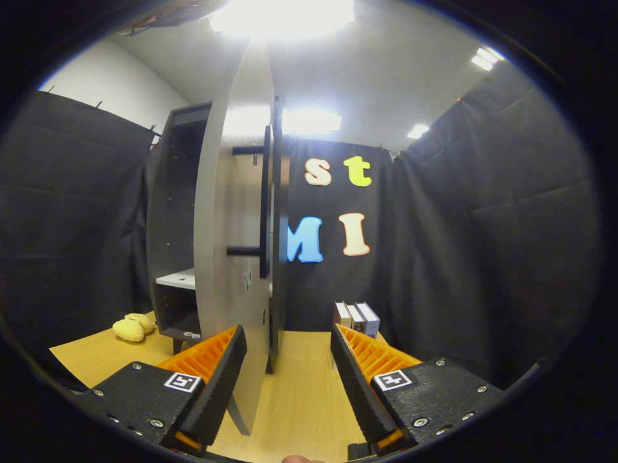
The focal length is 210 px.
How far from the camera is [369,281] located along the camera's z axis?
1252mm

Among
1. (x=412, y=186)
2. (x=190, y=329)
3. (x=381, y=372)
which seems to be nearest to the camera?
(x=381, y=372)

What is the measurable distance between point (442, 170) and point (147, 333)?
1.672 m

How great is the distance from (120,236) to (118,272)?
235mm

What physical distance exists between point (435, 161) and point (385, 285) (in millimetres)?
943

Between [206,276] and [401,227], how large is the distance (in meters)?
1.345

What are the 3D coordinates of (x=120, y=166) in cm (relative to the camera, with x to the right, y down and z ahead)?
(-107.4, -45.9, 79.3)

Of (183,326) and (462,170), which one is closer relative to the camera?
(183,326)

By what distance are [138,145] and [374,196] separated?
164.9 centimetres

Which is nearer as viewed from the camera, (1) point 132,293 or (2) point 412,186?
(1) point 132,293

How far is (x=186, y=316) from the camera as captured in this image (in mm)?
565

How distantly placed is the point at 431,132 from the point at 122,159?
1892 mm

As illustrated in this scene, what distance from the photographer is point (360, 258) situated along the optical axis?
127.8cm

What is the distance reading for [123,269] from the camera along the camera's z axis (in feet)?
2.640

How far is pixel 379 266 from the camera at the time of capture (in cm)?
128.0

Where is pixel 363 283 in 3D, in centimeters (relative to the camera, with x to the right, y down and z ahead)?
(34.2, 36.4, 124.4)

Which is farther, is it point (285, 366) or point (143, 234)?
point (143, 234)

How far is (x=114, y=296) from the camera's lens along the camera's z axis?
2.321 ft

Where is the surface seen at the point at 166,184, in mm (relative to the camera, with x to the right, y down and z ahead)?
(-411, -165, 501)

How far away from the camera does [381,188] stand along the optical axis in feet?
4.647

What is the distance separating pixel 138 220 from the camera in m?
0.939

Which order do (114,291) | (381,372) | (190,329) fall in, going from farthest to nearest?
(114,291)
(190,329)
(381,372)

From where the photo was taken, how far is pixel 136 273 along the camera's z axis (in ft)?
2.885
